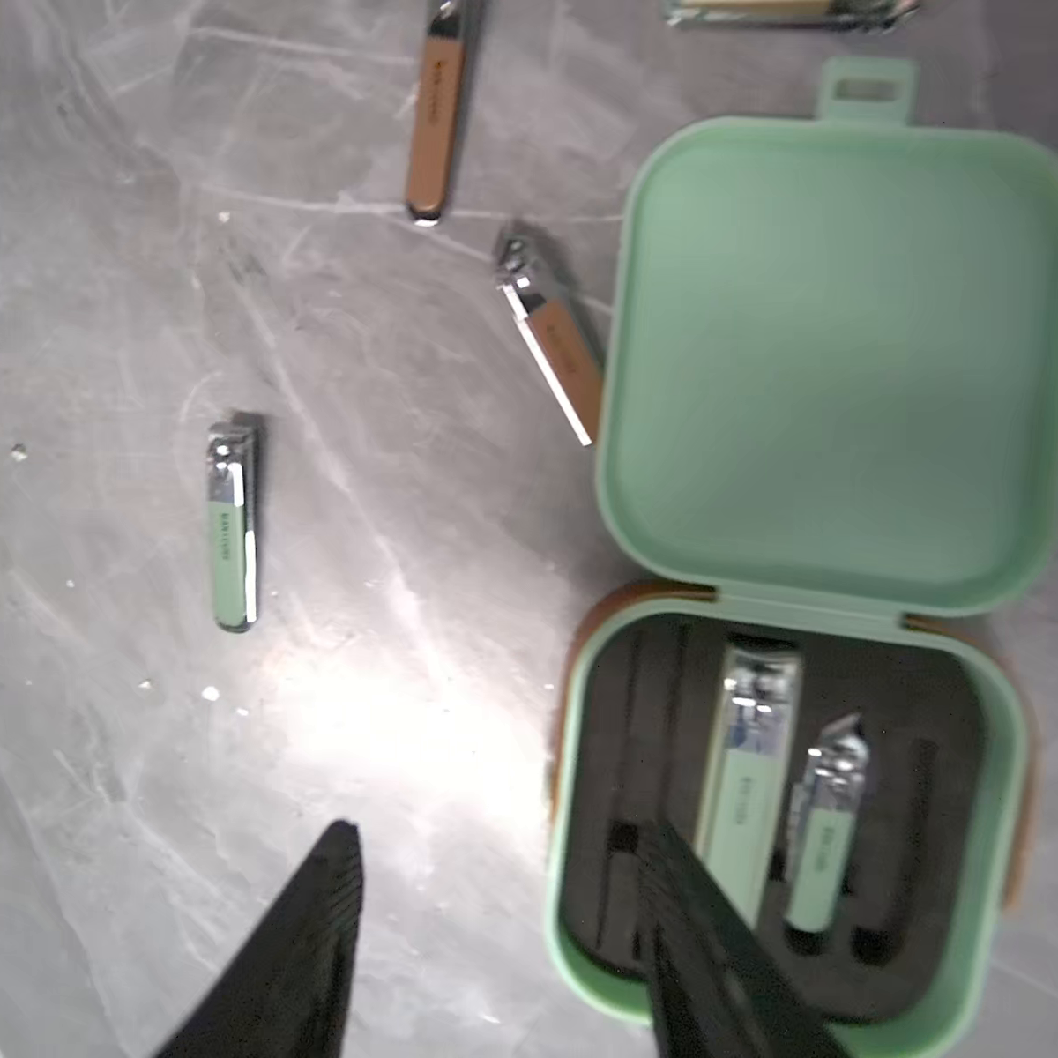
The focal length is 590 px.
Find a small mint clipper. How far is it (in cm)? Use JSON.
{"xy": [234, 438], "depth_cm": 17.1}
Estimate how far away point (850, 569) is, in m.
0.158
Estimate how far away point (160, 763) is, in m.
0.187
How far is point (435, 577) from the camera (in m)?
0.172
